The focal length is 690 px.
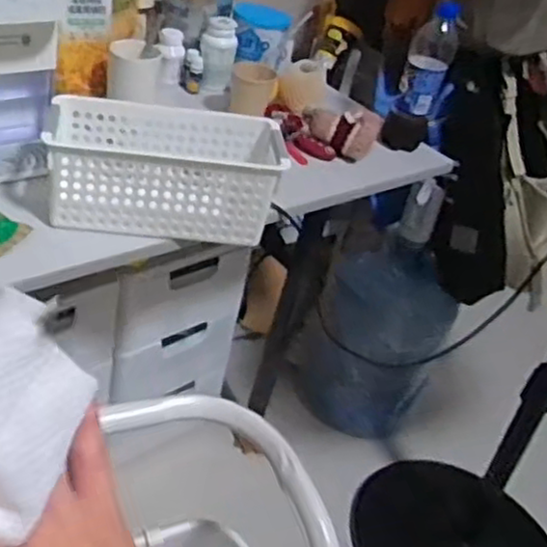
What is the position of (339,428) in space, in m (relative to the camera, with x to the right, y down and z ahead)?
(0.131, 0.326, 1.588)

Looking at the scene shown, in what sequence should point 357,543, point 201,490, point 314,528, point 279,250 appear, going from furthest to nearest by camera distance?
point 357,543 → point 279,250 → point 201,490 → point 314,528

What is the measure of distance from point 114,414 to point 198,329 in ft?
2.663

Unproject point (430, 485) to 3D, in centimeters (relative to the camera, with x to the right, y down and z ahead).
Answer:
(28.7, 39.4, 144.8)

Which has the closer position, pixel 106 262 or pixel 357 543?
pixel 106 262

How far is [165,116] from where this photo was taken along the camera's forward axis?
0.832 metres

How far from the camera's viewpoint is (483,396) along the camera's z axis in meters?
1.441

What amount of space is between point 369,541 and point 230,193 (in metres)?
0.963

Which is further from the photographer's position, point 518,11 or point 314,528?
point 518,11

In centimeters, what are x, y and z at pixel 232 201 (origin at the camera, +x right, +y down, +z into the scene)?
(-4.7, -8.4, 79.1)

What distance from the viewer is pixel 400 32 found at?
127.6 centimetres

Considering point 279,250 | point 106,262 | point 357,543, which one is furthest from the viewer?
point 357,543

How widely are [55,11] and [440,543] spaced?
47.07 inches

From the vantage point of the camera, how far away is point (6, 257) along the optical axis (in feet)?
2.350

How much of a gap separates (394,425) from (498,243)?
1.411ft

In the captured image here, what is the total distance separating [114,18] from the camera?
96.2 centimetres

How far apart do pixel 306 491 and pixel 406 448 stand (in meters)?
1.147

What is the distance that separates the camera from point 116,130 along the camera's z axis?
0.826 metres

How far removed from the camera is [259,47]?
3.706 ft

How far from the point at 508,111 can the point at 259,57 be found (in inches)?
18.45

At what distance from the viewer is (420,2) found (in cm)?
121.3

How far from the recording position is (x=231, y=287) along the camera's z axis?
127.8 cm

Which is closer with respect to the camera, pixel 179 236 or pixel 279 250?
pixel 179 236
